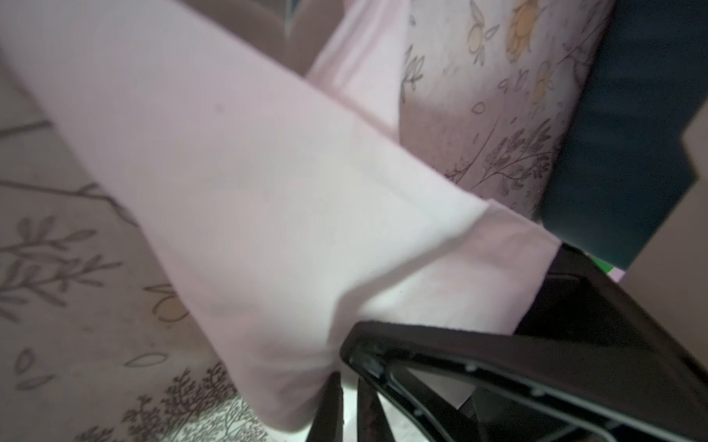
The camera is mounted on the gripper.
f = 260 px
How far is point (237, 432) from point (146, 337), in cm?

Best guess: 5.4 cm.

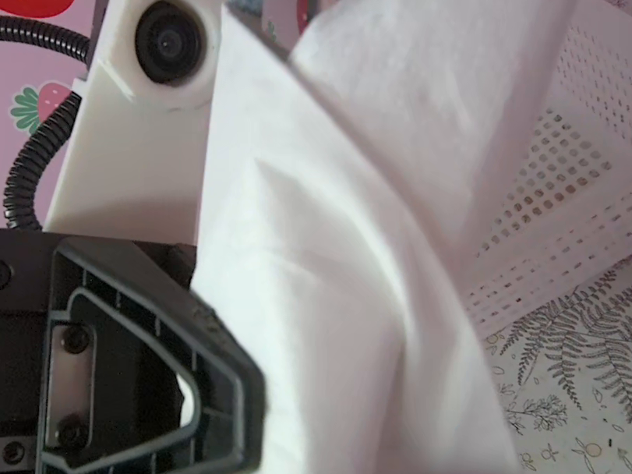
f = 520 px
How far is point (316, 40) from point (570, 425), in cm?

Best guess: 37.0 cm.

